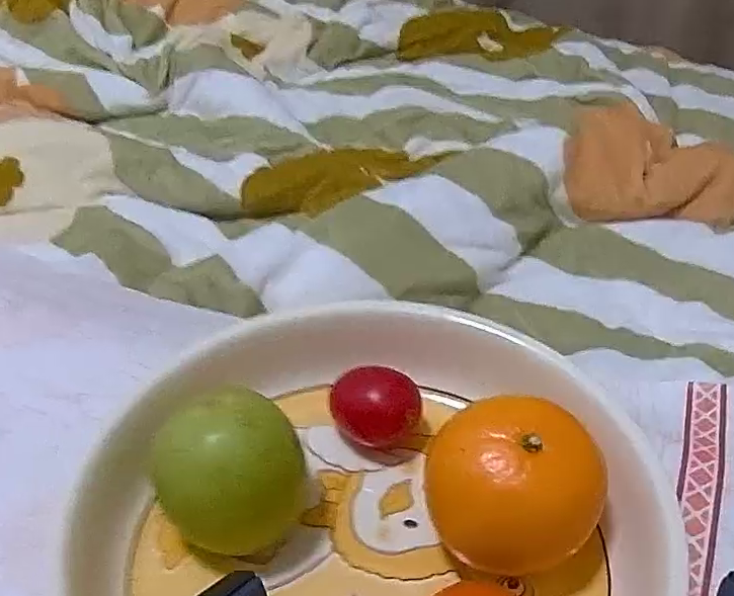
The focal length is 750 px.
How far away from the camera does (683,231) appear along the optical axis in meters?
0.72

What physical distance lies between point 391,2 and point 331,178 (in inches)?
20.99

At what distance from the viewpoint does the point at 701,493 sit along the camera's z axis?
25.6 cm

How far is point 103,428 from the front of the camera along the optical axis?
25.0cm

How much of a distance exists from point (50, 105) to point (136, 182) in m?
0.27

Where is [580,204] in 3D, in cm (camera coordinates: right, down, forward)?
(20.8, -9.5, 72.7)

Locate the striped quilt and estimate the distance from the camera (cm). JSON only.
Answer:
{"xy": [377, 186], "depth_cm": 71.4}

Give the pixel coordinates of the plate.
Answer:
(638, 426)

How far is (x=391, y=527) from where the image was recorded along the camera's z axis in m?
0.25

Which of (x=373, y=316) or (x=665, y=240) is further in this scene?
(x=665, y=240)

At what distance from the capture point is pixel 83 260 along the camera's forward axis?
68.6cm

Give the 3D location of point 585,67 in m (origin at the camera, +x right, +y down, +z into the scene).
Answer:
(0.287, -0.323, 0.974)

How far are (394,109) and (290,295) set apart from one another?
369 millimetres

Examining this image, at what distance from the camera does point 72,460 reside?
0.28 metres

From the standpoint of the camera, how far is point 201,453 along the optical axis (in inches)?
8.87

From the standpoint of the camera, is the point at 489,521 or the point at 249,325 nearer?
the point at 489,521

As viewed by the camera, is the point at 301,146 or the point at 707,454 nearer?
the point at 707,454

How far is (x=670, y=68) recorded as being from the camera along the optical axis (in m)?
1.04

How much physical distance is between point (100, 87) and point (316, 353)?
2.623 ft
